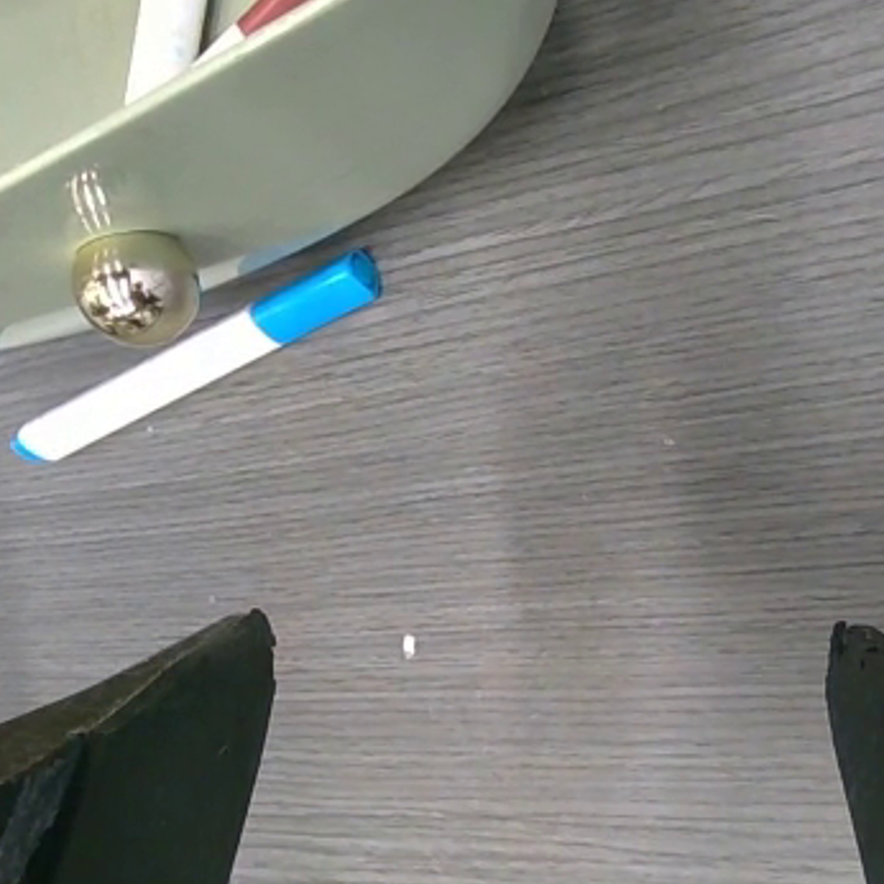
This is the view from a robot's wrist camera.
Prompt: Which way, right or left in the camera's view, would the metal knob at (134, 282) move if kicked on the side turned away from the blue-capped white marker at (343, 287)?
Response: Right

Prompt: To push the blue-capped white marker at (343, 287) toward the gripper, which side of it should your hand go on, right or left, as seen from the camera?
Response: Left

